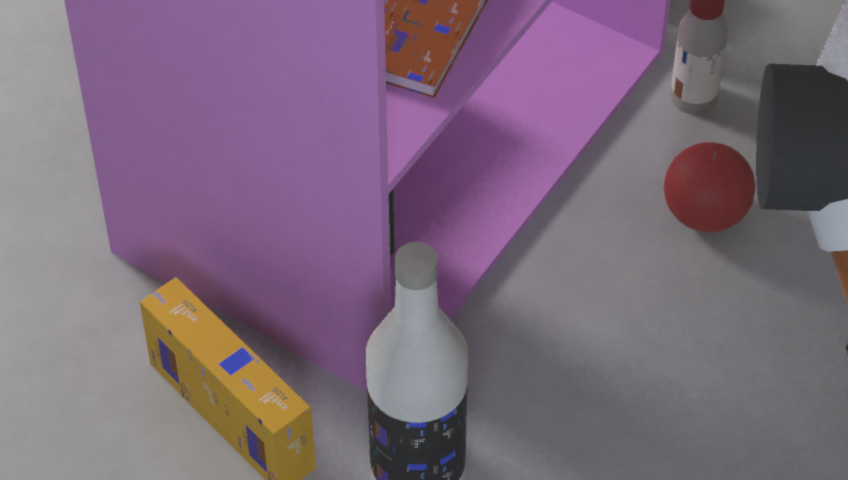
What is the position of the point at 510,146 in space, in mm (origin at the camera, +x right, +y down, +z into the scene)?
(78, -84, 2006)

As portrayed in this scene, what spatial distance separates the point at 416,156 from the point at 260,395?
0.236 metres

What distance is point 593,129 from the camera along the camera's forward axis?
2.018 metres

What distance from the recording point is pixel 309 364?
6.140 feet

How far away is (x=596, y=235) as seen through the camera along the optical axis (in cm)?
195.5

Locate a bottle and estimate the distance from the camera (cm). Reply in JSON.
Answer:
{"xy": [699, 57], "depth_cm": 198.1}

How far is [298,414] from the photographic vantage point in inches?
68.19

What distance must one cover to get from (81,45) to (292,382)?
1.111 feet

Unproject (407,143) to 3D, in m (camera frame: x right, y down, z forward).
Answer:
(-0.012, -0.072, 1.662)

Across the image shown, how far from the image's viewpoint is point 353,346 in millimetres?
1813

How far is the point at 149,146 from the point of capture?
69.96 inches

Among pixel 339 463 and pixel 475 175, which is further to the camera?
pixel 475 175

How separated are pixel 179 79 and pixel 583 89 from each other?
495 mm

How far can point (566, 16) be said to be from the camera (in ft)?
6.904

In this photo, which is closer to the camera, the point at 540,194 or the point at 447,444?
the point at 447,444

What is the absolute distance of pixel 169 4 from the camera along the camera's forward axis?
63.64 inches

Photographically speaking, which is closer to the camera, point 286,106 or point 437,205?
point 286,106

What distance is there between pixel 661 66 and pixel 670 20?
6.0 centimetres
